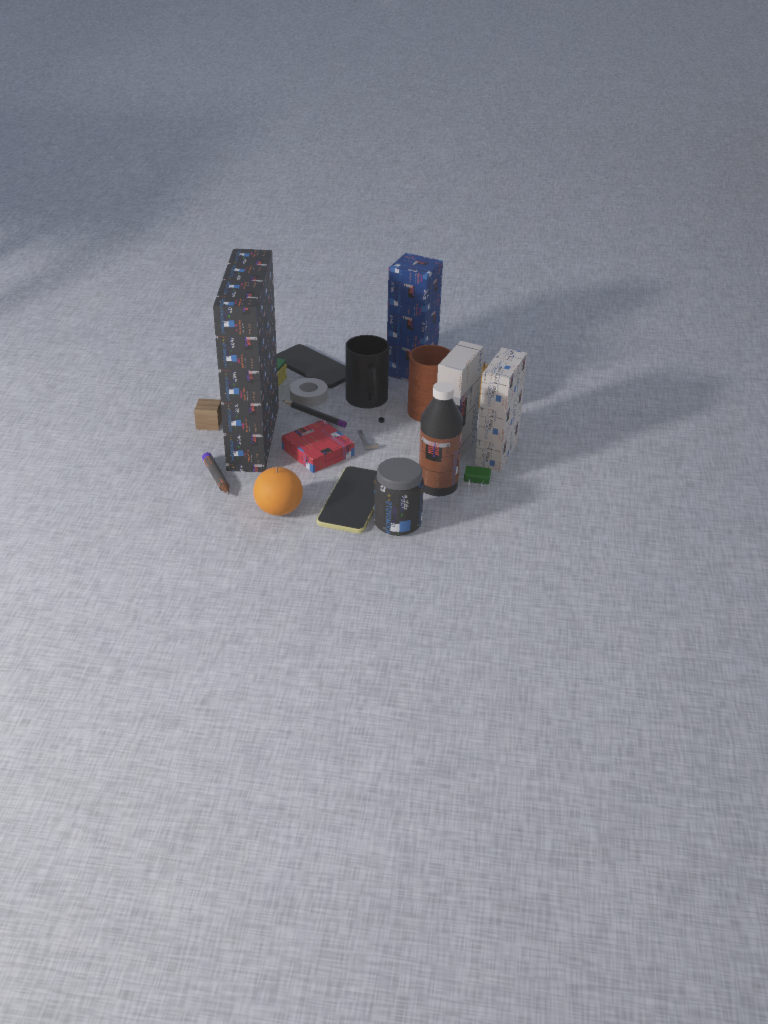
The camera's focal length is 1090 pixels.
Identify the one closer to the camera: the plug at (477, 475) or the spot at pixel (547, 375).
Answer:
The plug at (477, 475).
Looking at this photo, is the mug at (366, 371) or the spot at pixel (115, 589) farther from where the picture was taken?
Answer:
The mug at (366, 371).
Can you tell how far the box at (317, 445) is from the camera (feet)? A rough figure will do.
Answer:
6 feet.
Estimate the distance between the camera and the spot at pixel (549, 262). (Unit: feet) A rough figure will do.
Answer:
8 feet.
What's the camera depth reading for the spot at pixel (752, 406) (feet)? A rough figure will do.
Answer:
6 feet.
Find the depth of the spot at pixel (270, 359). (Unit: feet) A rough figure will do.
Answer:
6 feet.
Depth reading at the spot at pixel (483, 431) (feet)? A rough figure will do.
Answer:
5 feet.
